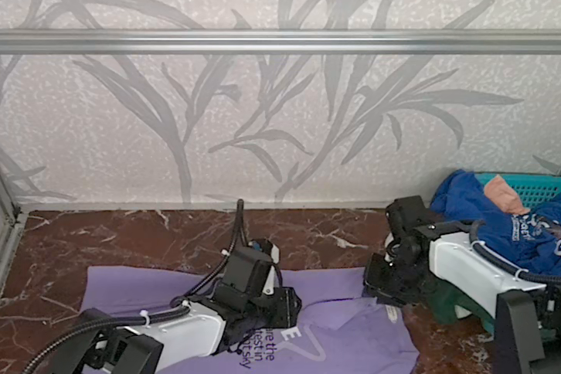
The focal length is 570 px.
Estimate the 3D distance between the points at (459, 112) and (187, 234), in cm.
60.1
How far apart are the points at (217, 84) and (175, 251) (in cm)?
34.1
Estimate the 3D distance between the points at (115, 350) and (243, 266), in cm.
26.2
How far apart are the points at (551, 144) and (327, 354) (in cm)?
65.0
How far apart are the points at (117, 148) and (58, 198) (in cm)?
20.6
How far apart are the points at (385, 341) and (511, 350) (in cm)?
41.6
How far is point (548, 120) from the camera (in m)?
1.129
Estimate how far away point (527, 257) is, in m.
1.061
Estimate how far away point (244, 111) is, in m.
1.102
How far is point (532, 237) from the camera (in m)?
1.108
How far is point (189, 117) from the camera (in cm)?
111.8
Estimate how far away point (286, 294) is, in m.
0.905
